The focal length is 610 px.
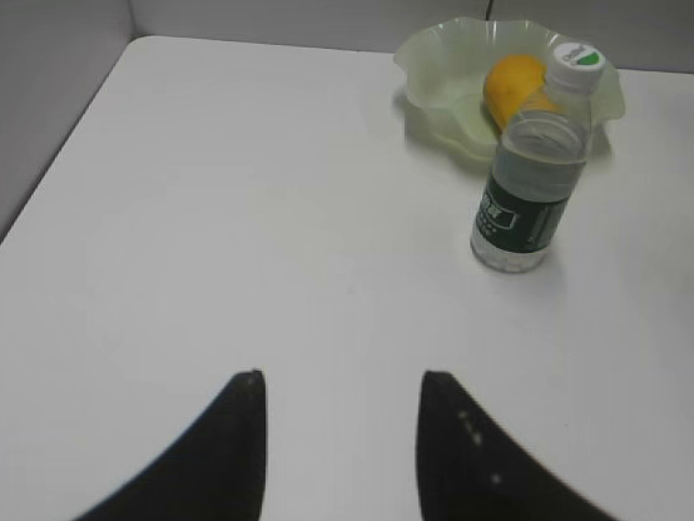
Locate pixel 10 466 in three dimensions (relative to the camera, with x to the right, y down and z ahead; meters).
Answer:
(-0.193, 0.118, 0.352)

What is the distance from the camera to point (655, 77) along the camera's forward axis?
0.69m

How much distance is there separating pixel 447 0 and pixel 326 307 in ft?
1.32

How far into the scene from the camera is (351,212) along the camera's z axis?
0.52m

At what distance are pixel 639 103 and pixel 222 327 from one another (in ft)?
1.64

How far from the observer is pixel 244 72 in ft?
2.17

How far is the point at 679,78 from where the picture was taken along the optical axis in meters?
0.69

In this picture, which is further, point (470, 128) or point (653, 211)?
point (470, 128)

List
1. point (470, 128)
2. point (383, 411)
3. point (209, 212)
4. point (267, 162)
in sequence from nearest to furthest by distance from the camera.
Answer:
point (383, 411), point (209, 212), point (267, 162), point (470, 128)

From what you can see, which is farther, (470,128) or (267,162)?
(470,128)

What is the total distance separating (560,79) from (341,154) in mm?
244

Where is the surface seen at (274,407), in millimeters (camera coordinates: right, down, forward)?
(-45, 92, 387)

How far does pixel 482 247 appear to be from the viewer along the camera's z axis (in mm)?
465

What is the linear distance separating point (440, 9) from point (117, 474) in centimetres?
55.8

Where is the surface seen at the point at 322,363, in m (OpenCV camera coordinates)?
(-0.016, 0.069, 0.412)

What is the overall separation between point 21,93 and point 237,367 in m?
0.29

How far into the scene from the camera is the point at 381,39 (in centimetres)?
69.9

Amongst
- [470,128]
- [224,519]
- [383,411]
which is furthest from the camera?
[470,128]

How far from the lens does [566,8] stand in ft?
2.19

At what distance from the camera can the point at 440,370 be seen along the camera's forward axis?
1.360ft

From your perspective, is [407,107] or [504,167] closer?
[504,167]

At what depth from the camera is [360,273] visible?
469 mm

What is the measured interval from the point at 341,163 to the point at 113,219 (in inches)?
8.01
